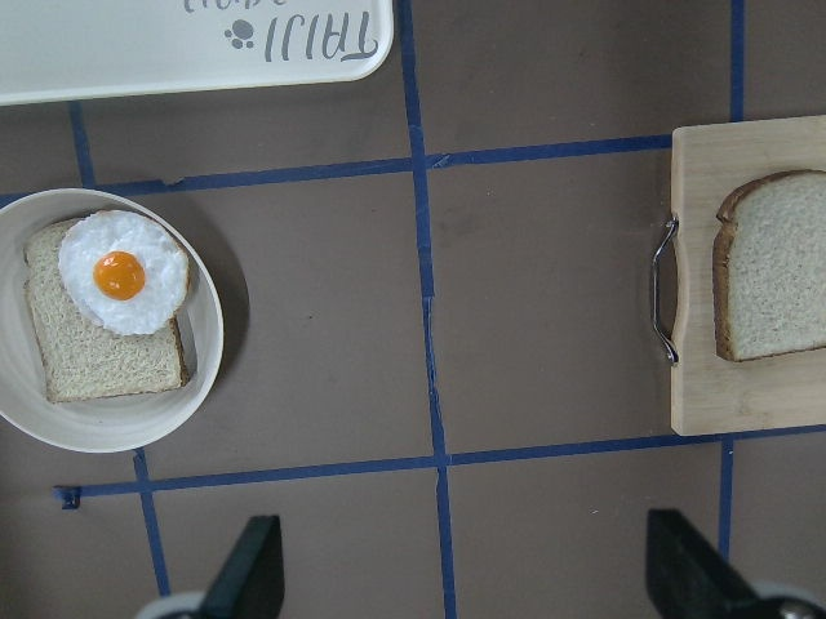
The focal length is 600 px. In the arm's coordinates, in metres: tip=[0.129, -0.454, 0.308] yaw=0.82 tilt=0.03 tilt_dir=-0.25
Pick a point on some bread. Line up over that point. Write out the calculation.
Bread: at (769, 244)
Spot straight below the gripper: (425, 327)
Error right in the image ≈ 0.251 m
Error up in the image ≈ 0.061 m
Image right, in the arm's axes = (cos(yaw), sin(yaw)) = (cos(0.82), sin(0.82)) = (0.682, 0.731)
Image up, in the arm's axes = (-sin(yaw), cos(yaw)) = (-0.731, 0.682)
Move = error right × image right + error up × image up = 0.251 × (0.682, 0.731) + 0.061 × (-0.731, 0.682) = (0.127, 0.225) m
Target = tip + move = (0.129, -0.454) + (0.127, 0.225) = (0.256, -0.229) m
Length of the move = √(0.127² + 0.225²) = 0.258 m
Lined up before moving (within 0.02 m)? 0.258 ≥ 0.02, so no
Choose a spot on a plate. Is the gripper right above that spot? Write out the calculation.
Plate: at (124, 422)
Spot straight below the gripper: (425, 327)
Error right in the image ≈ -0.237 m
Error up in the image ≈ -0.068 m
Image right, in the arm's axes = (cos(yaw), sin(yaw)) = (cos(0.82), sin(0.82)) = (0.682, 0.731)
Image up, in the arm's axes = (-sin(yaw), cos(yaw)) = (-0.731, 0.682)
Move = error right × image right + error up × image up = -0.237 × (0.682, 0.731) + (-0.068) × (-0.731, 0.682) = (-0.112, -0.220) m
Target = tip + move = (0.129, -0.454) + (-0.112, -0.220) = (0.017, -0.674) m
Length of the move = √((-0.112)² + (-0.220)²) = 0.247 m
Lined up (within 0.02 m)? 0.247 ≥ 0.02, so no
